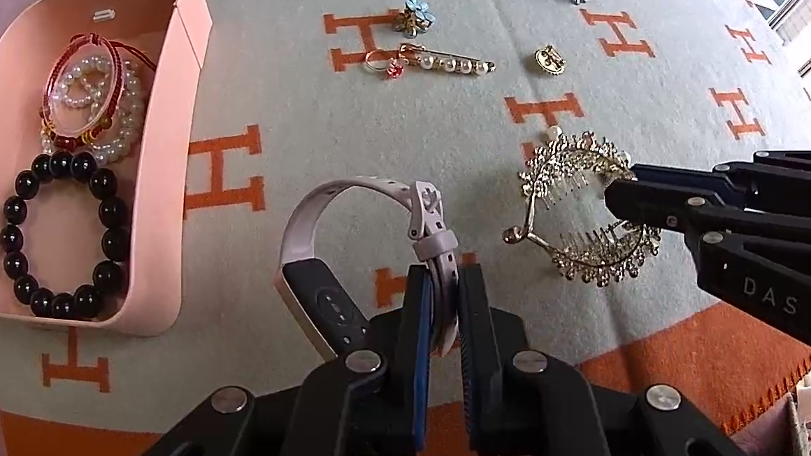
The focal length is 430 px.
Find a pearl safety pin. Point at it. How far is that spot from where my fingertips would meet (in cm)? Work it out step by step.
Where the fingertips would meet: pixel (435, 282), depth ≈ 13.1 cm
Pearl safety pin: pixel (409, 54), depth ≈ 23.1 cm
Forward = object depth − fingertip depth = 23.1 − 13.1 = 10.0 cm
Right of the fingertips ≈ -1.4 cm
Down from the fingertips ≈ -9.8 cm
Distance = √(forward² + right² + down²) = √(10.0² + (-1.4)² + (-9.8)²) = 14.1 cm
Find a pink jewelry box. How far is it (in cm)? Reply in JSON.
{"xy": [160, 7], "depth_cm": 19.4}
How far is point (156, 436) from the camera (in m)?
0.128
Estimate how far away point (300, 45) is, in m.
0.223
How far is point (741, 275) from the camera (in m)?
0.102
